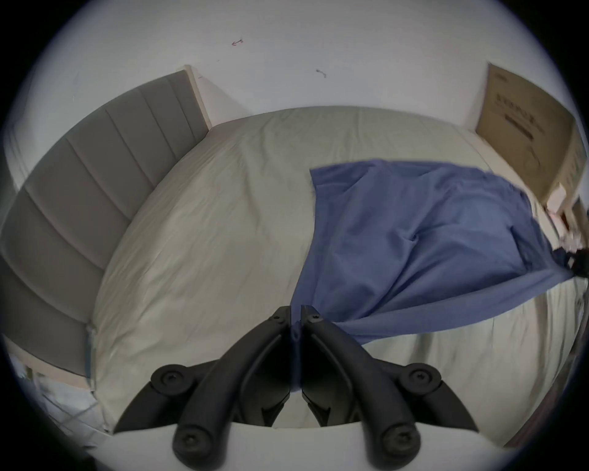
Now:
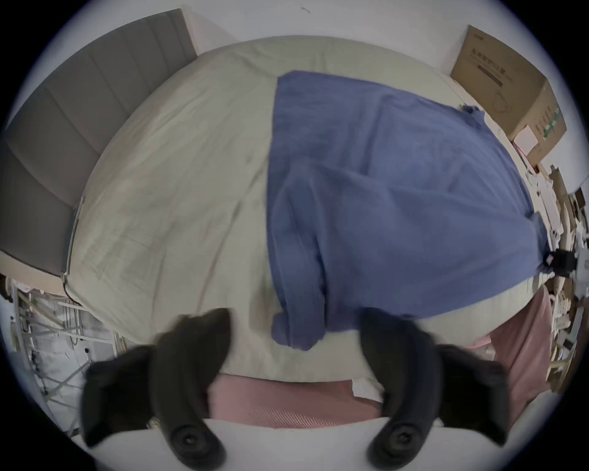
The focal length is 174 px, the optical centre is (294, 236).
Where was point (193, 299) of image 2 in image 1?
out of view
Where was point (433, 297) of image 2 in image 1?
out of view
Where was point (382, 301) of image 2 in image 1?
out of view
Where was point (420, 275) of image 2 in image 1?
out of view
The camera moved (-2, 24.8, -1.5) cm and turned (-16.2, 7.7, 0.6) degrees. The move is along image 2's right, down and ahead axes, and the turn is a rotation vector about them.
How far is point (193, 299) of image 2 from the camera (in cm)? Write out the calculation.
In image 1: out of view, so can't triangulate
Depth: about 13.1 cm
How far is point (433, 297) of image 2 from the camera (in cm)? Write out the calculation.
In image 1: out of view, so can't triangulate
Depth: about 14.5 cm
